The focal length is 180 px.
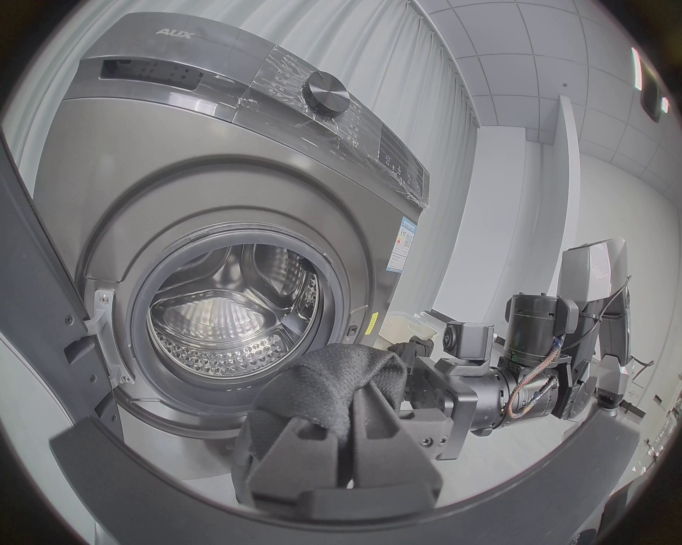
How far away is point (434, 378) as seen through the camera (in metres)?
0.124

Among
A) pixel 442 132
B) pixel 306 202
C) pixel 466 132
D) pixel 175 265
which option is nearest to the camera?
pixel 175 265

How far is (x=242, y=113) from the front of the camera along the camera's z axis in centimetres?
13.1

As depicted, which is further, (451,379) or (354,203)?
(354,203)

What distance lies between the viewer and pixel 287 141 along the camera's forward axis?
170mm

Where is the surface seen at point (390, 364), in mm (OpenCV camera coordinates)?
(24, 45, 82)

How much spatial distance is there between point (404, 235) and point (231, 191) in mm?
313

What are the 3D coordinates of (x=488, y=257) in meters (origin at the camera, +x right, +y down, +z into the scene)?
(1.791, -0.182, 1.858)

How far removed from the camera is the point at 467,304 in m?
2.009

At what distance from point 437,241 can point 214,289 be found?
191.3 centimetres

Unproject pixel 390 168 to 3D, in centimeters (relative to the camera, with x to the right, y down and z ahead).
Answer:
(8.1, -16.9, 26.8)

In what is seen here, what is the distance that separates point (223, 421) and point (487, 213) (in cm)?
277.6

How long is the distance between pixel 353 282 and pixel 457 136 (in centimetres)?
219.7

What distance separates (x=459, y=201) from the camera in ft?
6.058

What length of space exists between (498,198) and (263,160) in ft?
8.882

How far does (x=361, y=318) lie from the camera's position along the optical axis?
372 mm

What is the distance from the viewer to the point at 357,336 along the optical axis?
15.15 inches

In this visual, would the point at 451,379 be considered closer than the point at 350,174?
Yes

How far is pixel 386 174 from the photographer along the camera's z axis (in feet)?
0.875

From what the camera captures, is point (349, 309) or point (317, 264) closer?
point (317, 264)

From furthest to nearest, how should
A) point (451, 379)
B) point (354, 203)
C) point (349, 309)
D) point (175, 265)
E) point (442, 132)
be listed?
point (442, 132) → point (349, 309) → point (354, 203) → point (175, 265) → point (451, 379)

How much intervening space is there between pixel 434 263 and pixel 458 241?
0.615 meters

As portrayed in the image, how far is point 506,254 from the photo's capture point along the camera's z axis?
172.2 cm
